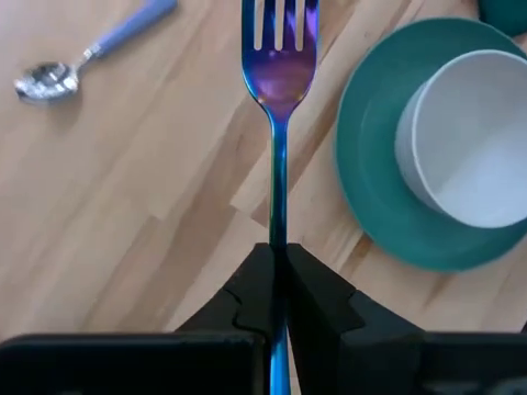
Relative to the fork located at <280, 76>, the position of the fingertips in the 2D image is lower.
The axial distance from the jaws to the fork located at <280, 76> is 1.8 centimeters.
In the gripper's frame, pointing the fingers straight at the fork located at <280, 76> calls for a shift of 0.1 centimeters left and 5.4 centimeters up.
